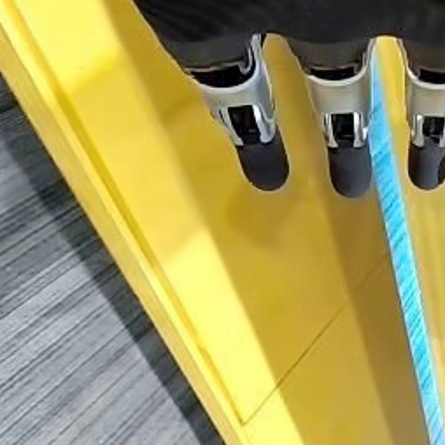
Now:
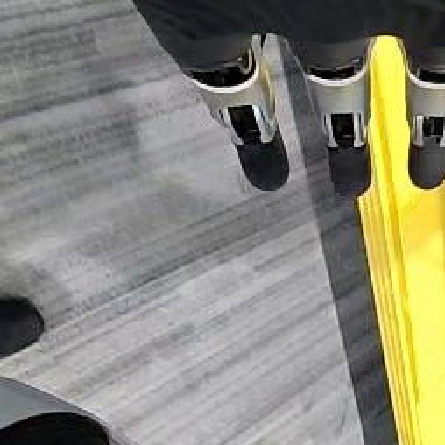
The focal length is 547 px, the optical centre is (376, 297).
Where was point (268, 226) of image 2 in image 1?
[20, 285]
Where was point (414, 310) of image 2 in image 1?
[206, 339]
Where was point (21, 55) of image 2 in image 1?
out of view
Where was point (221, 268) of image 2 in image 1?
out of view
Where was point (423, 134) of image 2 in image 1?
on the gripper
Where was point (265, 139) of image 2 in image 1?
on the gripper
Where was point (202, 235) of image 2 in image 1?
out of view
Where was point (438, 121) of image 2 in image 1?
on the gripper
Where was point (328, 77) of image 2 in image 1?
on the gripper
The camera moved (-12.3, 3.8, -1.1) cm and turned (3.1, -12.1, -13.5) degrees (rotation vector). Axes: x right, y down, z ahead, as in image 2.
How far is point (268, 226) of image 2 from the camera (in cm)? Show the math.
Same point in image 1: (20, 285)
Lens distortion: small
Without the rotation = (20, 285) rotated by (-3.1, 12.1, 13.5) degrees = (174, 253)
Parallax in x = 174 − 268 = -94 px
Pixels from centre = 174 − 376 = -202 px
Depth = (focal length × move right − pixels from centre × move ahead) ÷ parallax = (547 × (-12.3) − (-202) × (-1.1)) ÷ (-94) = (-6728.1 − 222.2) ÷ (-94) = -6950.3 ÷ (-94) = 73.9 cm
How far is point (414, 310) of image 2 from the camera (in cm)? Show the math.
Same point in image 1: (206, 339)
Lens distortion: small
Without the rotation = (206, 339) rotated by (-3.1, 12.1, 13.5) degrees = (317, 340)
Parallax in x = 317 − 414 = -97 px
Pixels from centre = 317 − 376 = -59 px
Depth = (focal length × move right − pixels from centre × move ahead) ÷ parallax = (547 × (-12.3) − (-59) × (-1.1)) ÷ (-97) = (-6728.1 − 64.9) ÷ (-97) = -6793 ÷ (-97) = 70.0 cm
